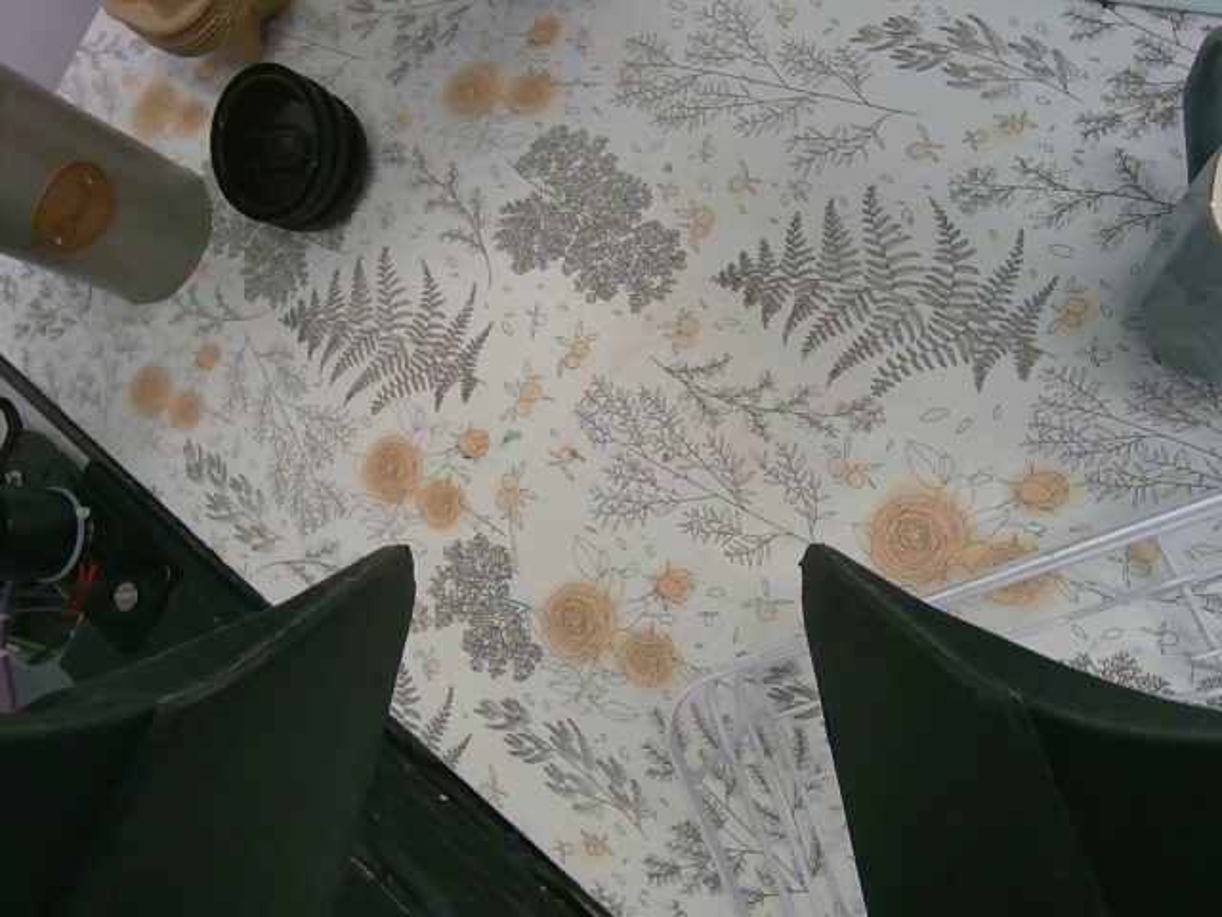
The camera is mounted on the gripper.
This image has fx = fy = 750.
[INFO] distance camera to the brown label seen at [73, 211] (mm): 441
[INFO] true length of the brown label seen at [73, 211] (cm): 5.5
